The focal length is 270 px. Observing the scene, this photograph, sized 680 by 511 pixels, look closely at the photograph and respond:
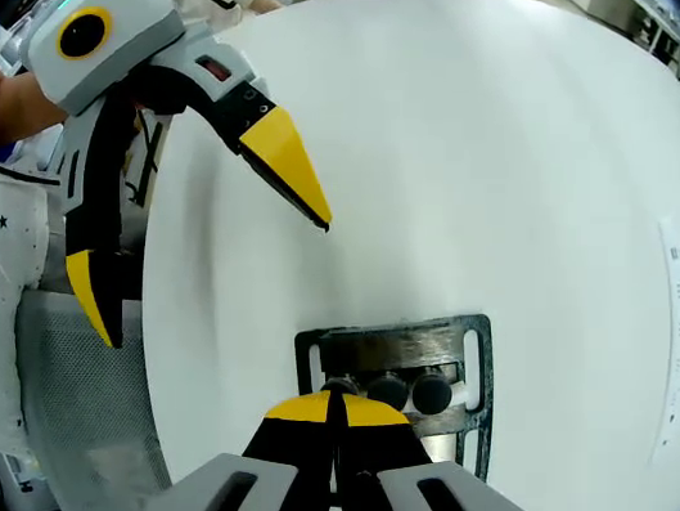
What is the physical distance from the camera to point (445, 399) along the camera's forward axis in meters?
0.109

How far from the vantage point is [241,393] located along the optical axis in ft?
0.627

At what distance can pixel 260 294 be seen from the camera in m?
0.206

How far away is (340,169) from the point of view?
215 millimetres

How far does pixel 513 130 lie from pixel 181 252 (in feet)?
1.090

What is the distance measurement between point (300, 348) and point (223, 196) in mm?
155

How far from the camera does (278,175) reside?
0.091 metres

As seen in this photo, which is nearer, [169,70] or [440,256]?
[169,70]

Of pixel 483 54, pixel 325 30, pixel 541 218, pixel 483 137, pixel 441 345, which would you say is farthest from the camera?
pixel 325 30

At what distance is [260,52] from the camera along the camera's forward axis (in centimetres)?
28.6

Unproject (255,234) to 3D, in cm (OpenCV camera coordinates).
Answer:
(-7.0, -1.7, 21.8)

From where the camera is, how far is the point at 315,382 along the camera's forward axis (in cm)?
18.0

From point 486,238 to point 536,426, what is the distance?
155mm

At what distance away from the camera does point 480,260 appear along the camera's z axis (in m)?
0.177

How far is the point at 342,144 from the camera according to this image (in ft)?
0.723

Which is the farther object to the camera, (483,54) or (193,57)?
(483,54)

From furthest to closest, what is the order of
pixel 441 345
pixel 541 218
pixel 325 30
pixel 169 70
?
1. pixel 325 30
2. pixel 541 218
3. pixel 441 345
4. pixel 169 70

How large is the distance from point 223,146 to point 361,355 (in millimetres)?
244

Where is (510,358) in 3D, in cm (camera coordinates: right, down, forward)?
(12.2, 7.2, 15.6)

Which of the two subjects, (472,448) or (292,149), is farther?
(472,448)

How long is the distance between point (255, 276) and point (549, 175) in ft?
0.870

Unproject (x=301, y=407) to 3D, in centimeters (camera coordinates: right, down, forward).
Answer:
(-1.4, 5.5, 8.7)

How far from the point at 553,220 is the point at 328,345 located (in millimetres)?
196
